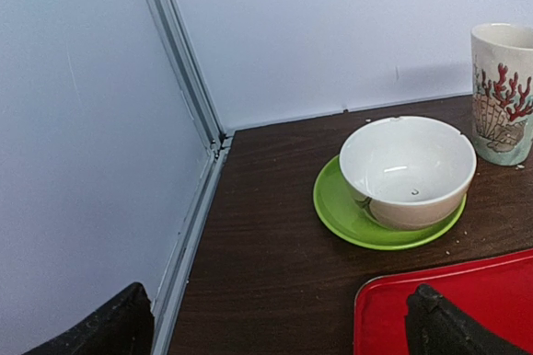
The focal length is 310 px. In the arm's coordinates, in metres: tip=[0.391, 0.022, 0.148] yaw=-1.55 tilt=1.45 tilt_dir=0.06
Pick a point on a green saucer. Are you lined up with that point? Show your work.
Green saucer: at (340, 213)
Going straight down, the gripper lands: below the picture
Offset right in the picture ~ 0.030 m
Offset up in the picture ~ 0.154 m
Picture right, in the arm's axes = (cos(yaw), sin(yaw)) = (cos(-1.55), sin(-1.55)) = (0.021, -1.000)
Picture up, in the arm's axes = (-sin(yaw), cos(yaw)) = (1.000, 0.021)
Move = offset right * picture right + offset up * picture up = 0.030 * (0.021, -1.000) + 0.154 * (1.000, 0.021) = (0.155, -0.027) m
Target = tip + move = (0.391, 0.022) + (0.155, -0.027) = (0.546, -0.005) m
Distance to move = sqrt(0.155**2 + (-0.027)**2) = 0.157 m
Lined up (within 0.02 m)? 0.157 >= 0.02, so no
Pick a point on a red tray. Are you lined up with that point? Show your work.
Red tray: at (510, 292)
Going straight down, the gripper lands: below the picture
Offset right in the picture ~ 0.152 m
Offset up in the picture ~ 0.038 m
Picture right, in the arm's axes = (cos(yaw), sin(yaw)) = (cos(-1.55), sin(-1.55)) = (0.021, -1.000)
Picture up, in the arm's axes = (-sin(yaw), cos(yaw)) = (1.000, 0.021)
Move = offset right * picture right + offset up * picture up = 0.152 * (0.021, -1.000) + 0.038 * (1.000, 0.021) = (0.041, -0.151) m
Target = tip + move = (0.391, 0.022) + (0.041, -0.151) = (0.432, -0.129) m
Distance to move = sqrt(0.041**2 + (-0.151)**2) = 0.156 m
Lined up (within 0.02 m)? 0.156 >= 0.02, so no
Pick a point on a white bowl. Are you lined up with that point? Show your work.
White bowl: at (411, 164)
Going straight down, the gripper lands: below the picture
Offset right in the picture ~ 0.111 m
Offset up in the picture ~ 0.183 m
Picture right, in the arm's axes = (cos(yaw), sin(yaw)) = (cos(-1.55), sin(-1.55)) = (0.021, -1.000)
Picture up, in the arm's axes = (-sin(yaw), cos(yaw)) = (1.000, 0.021)
Move = offset right * picture right + offset up * picture up = 0.111 * (0.021, -1.000) + 0.183 * (1.000, 0.021) = (0.185, -0.107) m
Target = tip + move = (0.391, 0.022) + (0.185, -0.107) = (0.576, -0.085) m
Distance to move = sqrt(0.185**2 + (-0.107)**2) = 0.214 m
Lined up (within 0.02 m)? 0.214 >= 0.02, so no
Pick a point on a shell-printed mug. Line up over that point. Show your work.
Shell-printed mug: at (514, 62)
Going straight down, the gripper lands: below the picture
Offset right in the picture ~ 0.213 m
Offset up in the picture ~ 0.170 m
Picture right, in the arm's axes = (cos(yaw), sin(yaw)) = (cos(-1.55), sin(-1.55)) = (0.021, -1.000)
Picture up, in the arm's axes = (-sin(yaw), cos(yaw)) = (1.000, 0.021)
Move = offset right * picture right + offset up * picture up = 0.213 * (0.021, -1.000) + 0.170 * (1.000, 0.021) = (0.174, -0.209) m
Target = tip + move = (0.391, 0.022) + (0.174, -0.209) = (0.565, -0.187) m
Distance to move = sqrt(0.174**2 + (-0.209)**2) = 0.272 m
Lined up before moving (within 0.02 m)? 0.272 >= 0.02, so no
